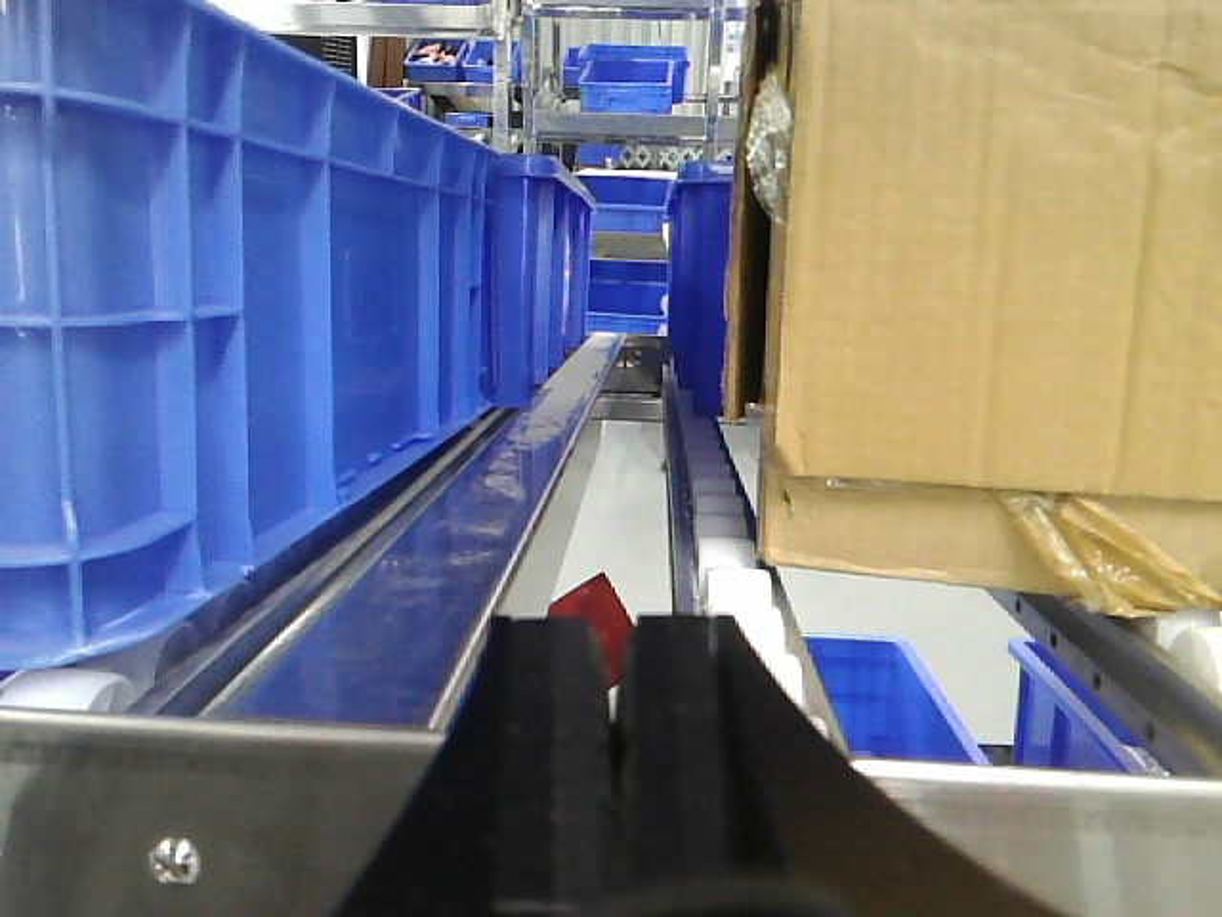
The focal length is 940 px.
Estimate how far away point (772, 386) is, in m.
0.314
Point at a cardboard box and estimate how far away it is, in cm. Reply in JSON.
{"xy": [990, 319], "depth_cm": 29.5}
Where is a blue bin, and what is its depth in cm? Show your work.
Pixel: (697, 209)
Endpoints: (692, 390), (701, 162)
Size in pixels = √((701 - 692)² + (390 - 162)²) = 228 px
True size ≈ 15.1 cm
Depth = focal length · true size / size in pixels = 940 · 15.1 / 228 = 62.3 cm
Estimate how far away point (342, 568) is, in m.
0.316
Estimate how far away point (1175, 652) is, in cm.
29.4
